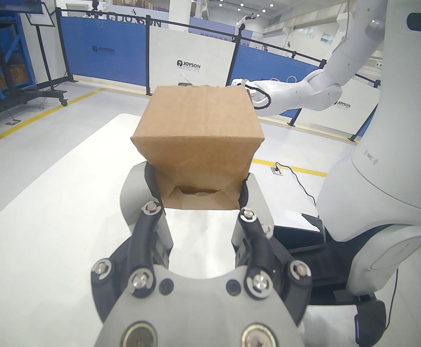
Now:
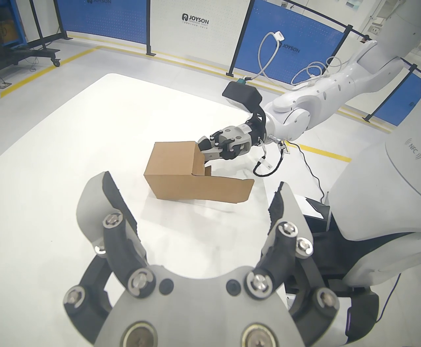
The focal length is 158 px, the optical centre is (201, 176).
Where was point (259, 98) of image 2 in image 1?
hidden
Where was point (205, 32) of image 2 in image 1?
[197, 74]
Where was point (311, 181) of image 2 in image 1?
[306, 200]
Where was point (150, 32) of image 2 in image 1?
[149, 75]
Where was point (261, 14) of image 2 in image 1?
[245, 58]
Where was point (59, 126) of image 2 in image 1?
[83, 157]
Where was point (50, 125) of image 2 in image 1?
[76, 156]
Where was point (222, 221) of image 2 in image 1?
[226, 230]
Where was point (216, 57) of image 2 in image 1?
hidden
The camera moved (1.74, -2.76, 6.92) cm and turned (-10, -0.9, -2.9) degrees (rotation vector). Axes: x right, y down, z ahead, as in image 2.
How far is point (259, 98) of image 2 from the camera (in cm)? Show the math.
Match in image 1: hidden, so can't triangulate
Depth ~ 26.2 cm
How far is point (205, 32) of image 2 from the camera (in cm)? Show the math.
Match in image 1: (197, 74)
Lens distortion: too large to triangulate
Depth ~ 231.2 cm
